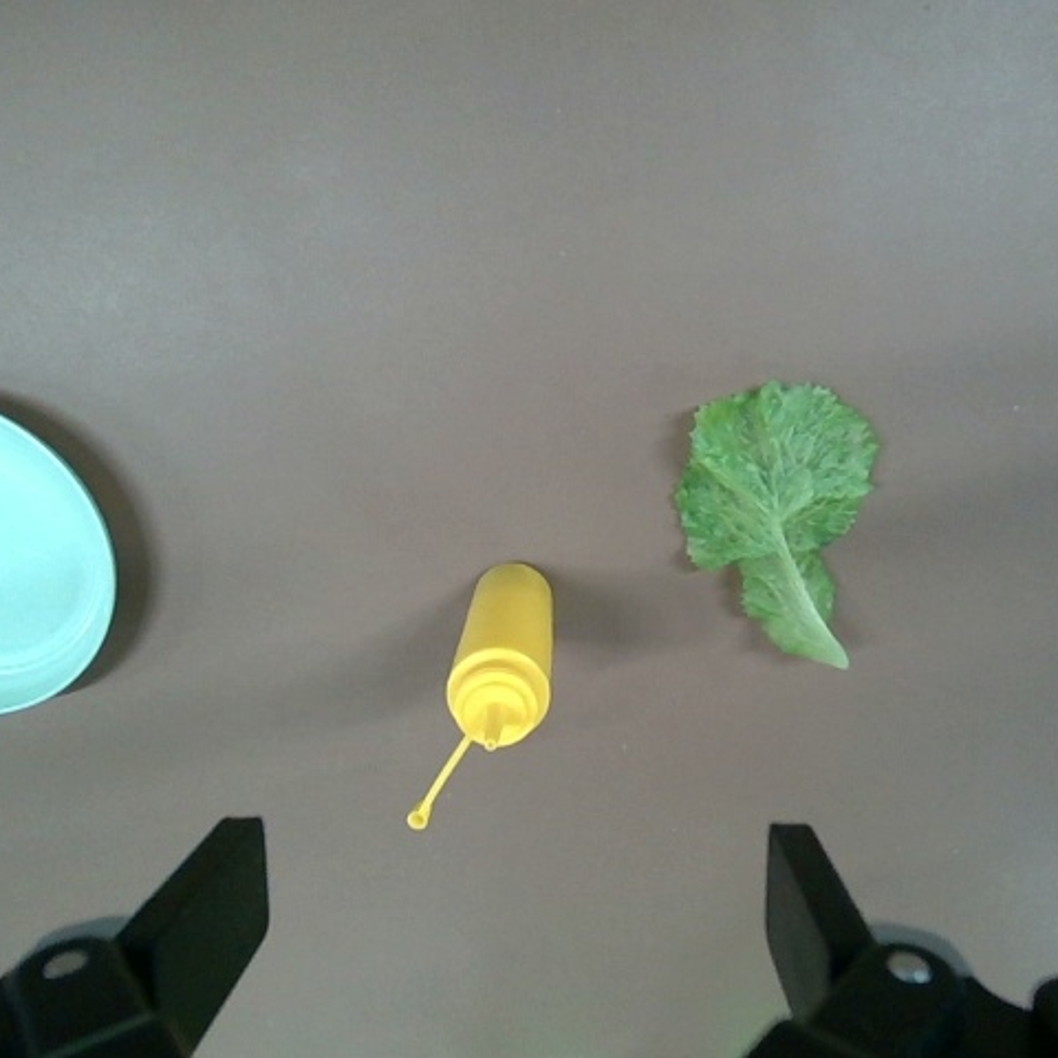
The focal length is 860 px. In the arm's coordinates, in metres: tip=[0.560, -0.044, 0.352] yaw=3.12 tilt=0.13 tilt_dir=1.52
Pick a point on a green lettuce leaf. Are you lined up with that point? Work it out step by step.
Green lettuce leaf: at (774, 486)
Where the gripper would land: (558, 485)
Error right in the picture ≈ 0.123 m
Error up in the picture ≈ 0.003 m
Picture right, in the arm's axes = (cos(yaw), sin(yaw)) = (cos(3.12), sin(3.12)) = (-1.000, 0.022)
Picture up, in the arm's axes = (-sin(yaw), cos(yaw)) = (-0.022, -1.000)
Move = error right * picture right + error up * picture up = 0.123 * (-1.000, 0.022) + 0.003 * (-0.022, -1.000) = (-0.123, 0.000) m
Goal = tip + move = (0.560, -0.044) + (-0.123, 0.000) = (0.437, -0.044) m
Distance to move = sqrt((-0.123)^2 + 0.000^2) = 0.123 m
Lined up (within 0.02 m)? 0.123 >= 0.02, so no
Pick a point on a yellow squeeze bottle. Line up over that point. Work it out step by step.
Yellow squeeze bottle: at (499, 682)
Where the gripper would land: (558, 485)
Error right in the picture ≈ -0.025 m
Error up in the picture ≈ -0.061 m
Picture right, in the arm's axes = (cos(yaw), sin(yaw)) = (cos(3.12), sin(3.12)) = (-1.000, 0.022)
Picture up, in the arm's axes = (-sin(yaw), cos(yaw)) = (-0.022, -1.000)
Move = error right * picture right + error up * picture up = -0.025 * (-1.000, 0.022) + (-0.061) * (-0.022, -1.000) = (0.026, 0.060) m
Goal = tip + move = (0.560, -0.044) + (0.026, 0.060) = (0.586, 0.016) m
Distance to move = sqrt(0.026^2 + 0.060^2) = 0.065 m
Lined up to begin with (within 0.02 m)? 0.065 >= 0.02, so no
